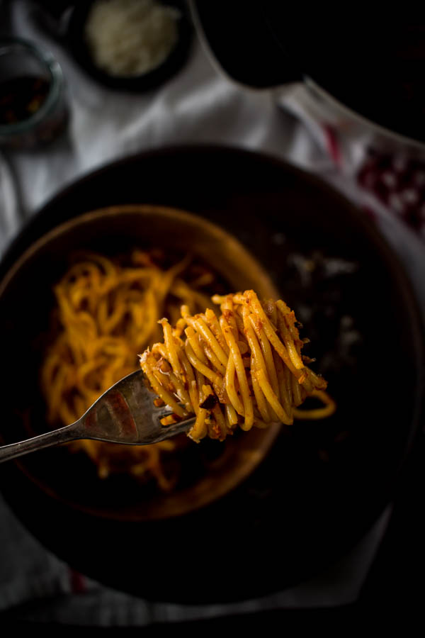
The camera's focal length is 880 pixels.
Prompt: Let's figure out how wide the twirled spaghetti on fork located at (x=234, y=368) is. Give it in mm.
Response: 68 mm

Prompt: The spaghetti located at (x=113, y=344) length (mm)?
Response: 109 mm

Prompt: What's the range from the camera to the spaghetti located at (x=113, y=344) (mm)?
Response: 418 mm

